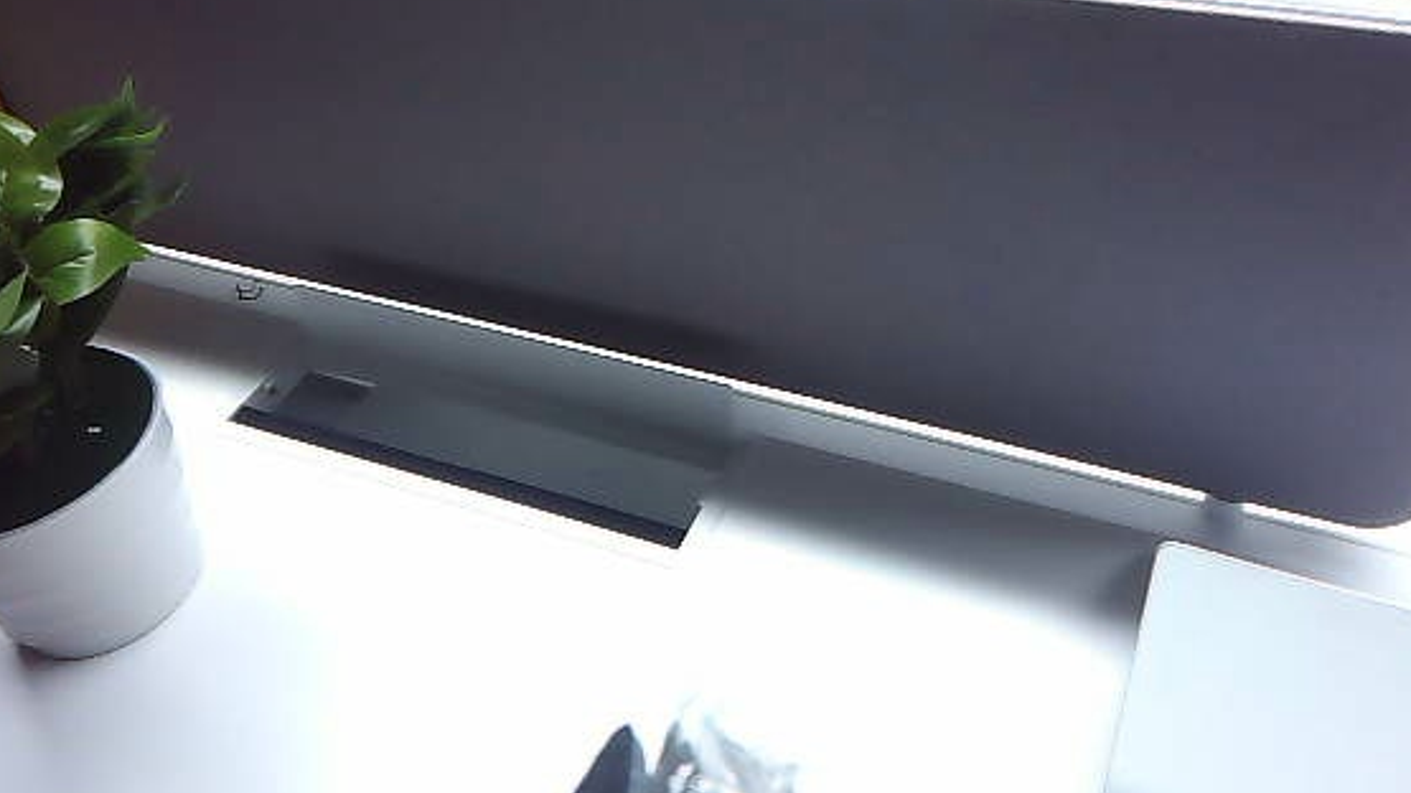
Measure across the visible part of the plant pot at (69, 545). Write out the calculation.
Real span: about 12.8 cm
Opposite edges: (29, 460), (166, 614)
Apparent span = sqrt((166 - 29)^2 + (614 - 460)^2) = 206 px
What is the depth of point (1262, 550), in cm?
71.8
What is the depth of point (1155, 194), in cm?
61.1
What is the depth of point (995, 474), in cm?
78.2
